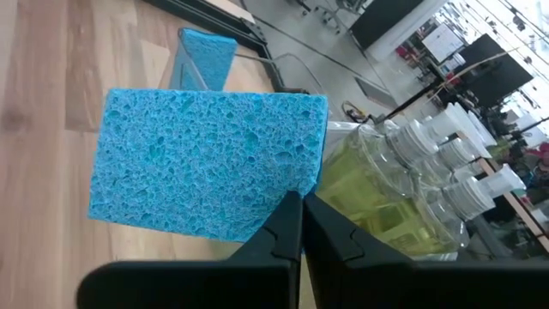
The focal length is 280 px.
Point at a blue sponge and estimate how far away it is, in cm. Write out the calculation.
Pixel: (204, 154)
Edges: (202, 235), (214, 92)
Apparent size = sqrt((214 - 202)^2 + (235 - 92)^2) = 144 px
Physical size: about 6.3 cm
Distance from the camera = focal length * physical size / apparent size = 280 * 6.3 / 144 = 12.2 cm
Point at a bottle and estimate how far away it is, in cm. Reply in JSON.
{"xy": [418, 224], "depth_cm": 22.7}
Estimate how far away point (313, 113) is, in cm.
11.4
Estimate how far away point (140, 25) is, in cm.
42.4
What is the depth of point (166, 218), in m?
0.122
